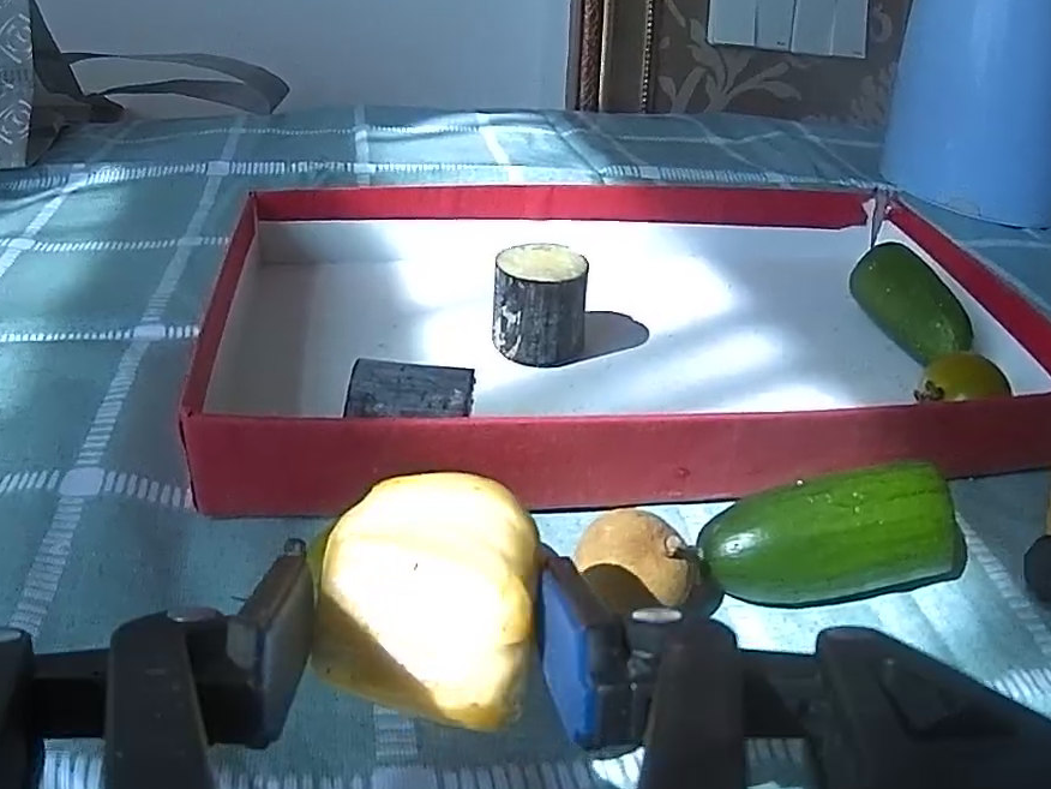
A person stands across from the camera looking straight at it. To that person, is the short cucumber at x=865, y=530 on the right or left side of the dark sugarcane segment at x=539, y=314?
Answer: left
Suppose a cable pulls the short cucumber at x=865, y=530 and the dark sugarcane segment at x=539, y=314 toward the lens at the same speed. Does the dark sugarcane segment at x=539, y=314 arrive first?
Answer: no
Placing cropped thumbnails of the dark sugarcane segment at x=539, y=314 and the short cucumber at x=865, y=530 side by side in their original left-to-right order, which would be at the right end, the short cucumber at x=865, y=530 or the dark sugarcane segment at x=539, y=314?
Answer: the short cucumber
